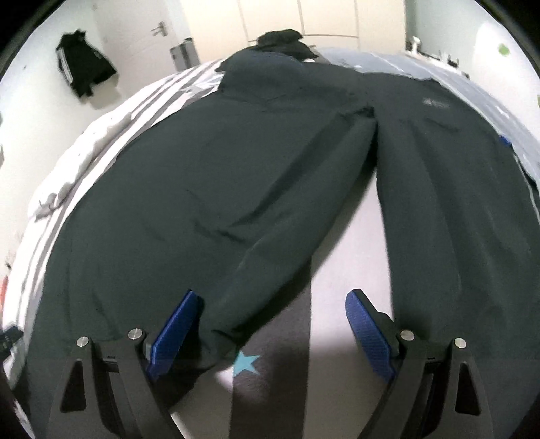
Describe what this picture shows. A two-fingered gripper with blue bands is held over a dark garment spread across a bed with striped bedding.
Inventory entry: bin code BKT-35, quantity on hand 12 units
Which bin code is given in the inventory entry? BKT-35
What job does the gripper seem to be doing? It seems to be handling or folding a dark garment on a bed.
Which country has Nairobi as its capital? Kenya
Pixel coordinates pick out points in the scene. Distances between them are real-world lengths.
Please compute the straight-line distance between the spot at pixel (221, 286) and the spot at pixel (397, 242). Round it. 12cm
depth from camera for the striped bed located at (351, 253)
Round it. 14cm
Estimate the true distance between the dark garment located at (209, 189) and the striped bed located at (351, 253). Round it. 13cm
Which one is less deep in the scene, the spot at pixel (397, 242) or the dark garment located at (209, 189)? The spot at pixel (397, 242)
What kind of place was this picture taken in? A bedroom, over a bed
